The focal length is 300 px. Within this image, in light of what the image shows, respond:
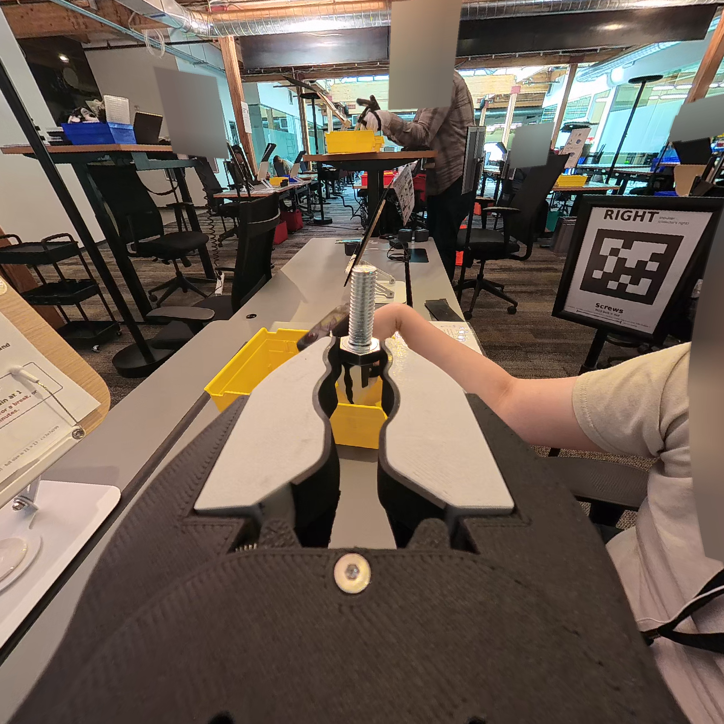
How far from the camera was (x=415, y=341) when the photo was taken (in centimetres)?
45.6

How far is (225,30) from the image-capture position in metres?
4.499

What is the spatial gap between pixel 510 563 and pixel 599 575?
15 millimetres

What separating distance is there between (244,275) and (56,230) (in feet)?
16.433

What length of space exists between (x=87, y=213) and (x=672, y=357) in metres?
6.346

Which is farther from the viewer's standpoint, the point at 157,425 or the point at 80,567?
the point at 157,425

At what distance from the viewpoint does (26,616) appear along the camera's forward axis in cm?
31.9

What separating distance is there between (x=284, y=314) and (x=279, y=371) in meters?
0.949

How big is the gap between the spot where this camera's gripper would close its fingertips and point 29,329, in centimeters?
43.0

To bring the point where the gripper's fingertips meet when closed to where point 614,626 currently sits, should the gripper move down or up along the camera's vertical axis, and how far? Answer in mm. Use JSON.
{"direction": "down", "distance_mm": 50}

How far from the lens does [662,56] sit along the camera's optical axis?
4.761 m

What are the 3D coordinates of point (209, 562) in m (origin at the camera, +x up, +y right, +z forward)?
(-0.034, -0.026, 0.052)

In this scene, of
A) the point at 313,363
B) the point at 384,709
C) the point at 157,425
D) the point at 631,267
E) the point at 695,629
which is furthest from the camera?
the point at 631,267

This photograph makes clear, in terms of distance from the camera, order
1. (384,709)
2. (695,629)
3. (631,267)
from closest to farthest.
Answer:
(384,709)
(695,629)
(631,267)

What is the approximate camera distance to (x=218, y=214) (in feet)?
14.429

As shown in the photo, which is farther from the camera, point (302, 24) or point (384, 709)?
point (302, 24)

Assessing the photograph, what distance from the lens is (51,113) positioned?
14.365 feet

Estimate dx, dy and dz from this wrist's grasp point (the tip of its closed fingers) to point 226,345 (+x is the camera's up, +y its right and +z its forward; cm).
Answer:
(3.4, -35.2, 64.5)

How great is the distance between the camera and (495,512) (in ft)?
0.207

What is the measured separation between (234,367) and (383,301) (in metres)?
0.652

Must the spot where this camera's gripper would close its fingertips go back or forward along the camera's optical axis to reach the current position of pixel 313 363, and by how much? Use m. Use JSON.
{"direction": "back", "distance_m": 0.036}

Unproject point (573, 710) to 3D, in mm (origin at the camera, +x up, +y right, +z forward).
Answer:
(-43, 26, 38)

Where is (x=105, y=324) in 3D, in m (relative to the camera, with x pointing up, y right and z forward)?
(0.278, -1.898, 2.250)

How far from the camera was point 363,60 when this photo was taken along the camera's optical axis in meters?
4.830

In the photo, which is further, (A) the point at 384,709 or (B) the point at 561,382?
(B) the point at 561,382

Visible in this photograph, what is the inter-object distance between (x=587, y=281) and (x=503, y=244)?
1582 mm

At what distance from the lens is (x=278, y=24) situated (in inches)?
173.57
